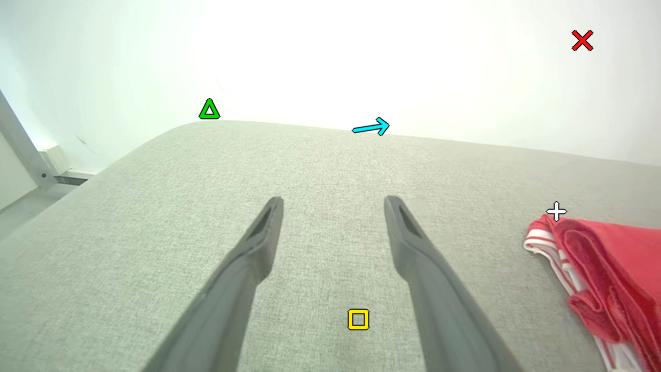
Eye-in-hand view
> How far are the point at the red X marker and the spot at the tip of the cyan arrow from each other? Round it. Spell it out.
Forty-three centimetres.
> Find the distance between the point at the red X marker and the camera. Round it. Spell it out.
Forty-eight centimetres.
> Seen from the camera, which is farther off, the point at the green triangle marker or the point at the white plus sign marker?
The point at the green triangle marker.
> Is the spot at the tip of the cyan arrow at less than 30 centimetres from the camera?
No.
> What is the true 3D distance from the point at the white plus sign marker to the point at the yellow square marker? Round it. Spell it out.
Twenty-six centimetres.
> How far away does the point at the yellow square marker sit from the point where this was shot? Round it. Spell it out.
Seventeen centimetres.
